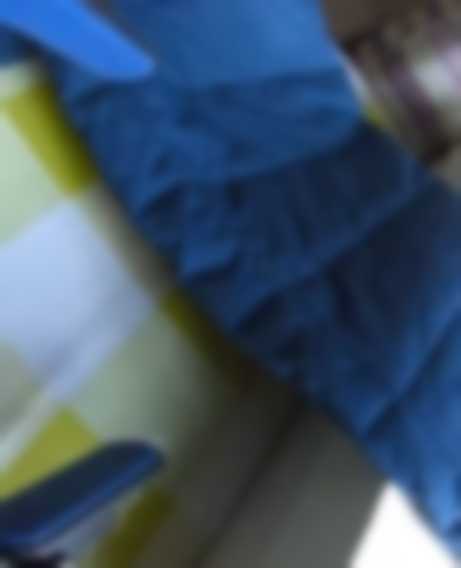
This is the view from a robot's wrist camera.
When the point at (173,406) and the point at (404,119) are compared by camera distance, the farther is the point at (404,119).
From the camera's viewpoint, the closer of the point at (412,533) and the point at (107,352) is the point at (412,533).
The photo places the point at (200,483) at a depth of 16.4 cm.
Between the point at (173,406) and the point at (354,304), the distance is 8.2 cm.
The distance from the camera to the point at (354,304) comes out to 14.2 cm.
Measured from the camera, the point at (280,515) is 14.3 cm away.
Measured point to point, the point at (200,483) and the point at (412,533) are 8.5 cm apart.
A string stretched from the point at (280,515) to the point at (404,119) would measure 35.3 cm.
